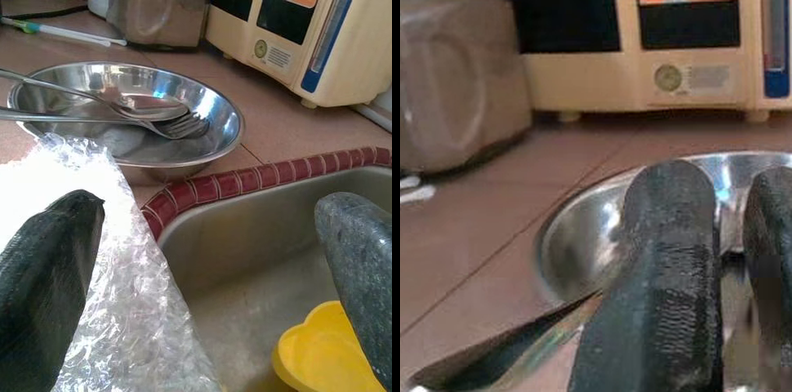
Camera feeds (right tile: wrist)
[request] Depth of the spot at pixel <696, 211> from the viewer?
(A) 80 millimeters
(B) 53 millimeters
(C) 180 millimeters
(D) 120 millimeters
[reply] (A) 80 millimeters
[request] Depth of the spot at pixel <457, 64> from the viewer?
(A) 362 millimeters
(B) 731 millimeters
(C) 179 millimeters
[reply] (A) 362 millimeters
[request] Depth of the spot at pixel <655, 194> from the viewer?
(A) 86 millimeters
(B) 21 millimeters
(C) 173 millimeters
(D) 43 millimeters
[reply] (A) 86 millimeters
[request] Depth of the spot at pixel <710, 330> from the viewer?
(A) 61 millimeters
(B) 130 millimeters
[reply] (A) 61 millimeters
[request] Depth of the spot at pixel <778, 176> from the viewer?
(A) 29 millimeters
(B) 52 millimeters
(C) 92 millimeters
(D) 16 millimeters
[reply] (C) 92 millimeters
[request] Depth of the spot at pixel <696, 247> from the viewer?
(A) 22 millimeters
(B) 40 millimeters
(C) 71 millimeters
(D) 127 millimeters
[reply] (C) 71 millimeters
